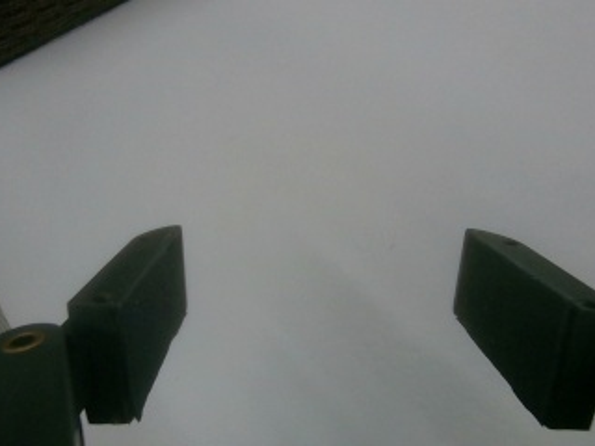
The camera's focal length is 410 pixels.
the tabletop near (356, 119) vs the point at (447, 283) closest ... point at (447, 283)
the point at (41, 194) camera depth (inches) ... 10
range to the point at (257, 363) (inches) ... 8
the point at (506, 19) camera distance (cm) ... 33
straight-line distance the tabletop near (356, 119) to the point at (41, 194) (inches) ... 9
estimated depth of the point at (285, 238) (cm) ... 23
